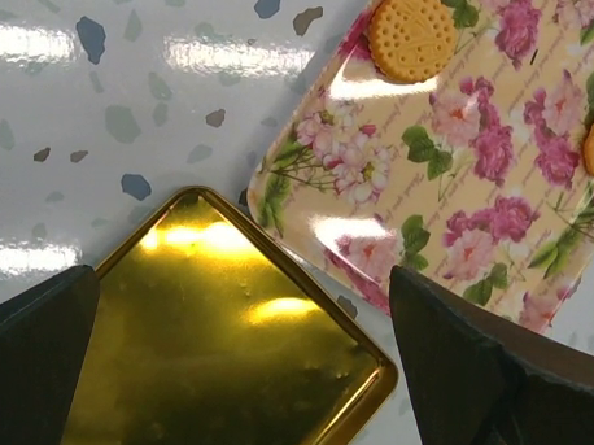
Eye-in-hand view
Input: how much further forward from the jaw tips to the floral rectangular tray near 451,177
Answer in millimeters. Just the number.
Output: 120
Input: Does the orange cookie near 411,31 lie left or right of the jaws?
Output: right
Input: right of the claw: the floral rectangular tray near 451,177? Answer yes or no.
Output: Yes.
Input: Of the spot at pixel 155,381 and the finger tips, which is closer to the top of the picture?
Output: The finger tips.
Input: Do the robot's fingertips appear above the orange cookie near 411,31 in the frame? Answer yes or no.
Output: No.
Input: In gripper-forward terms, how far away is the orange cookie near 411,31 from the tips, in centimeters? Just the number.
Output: 15.7
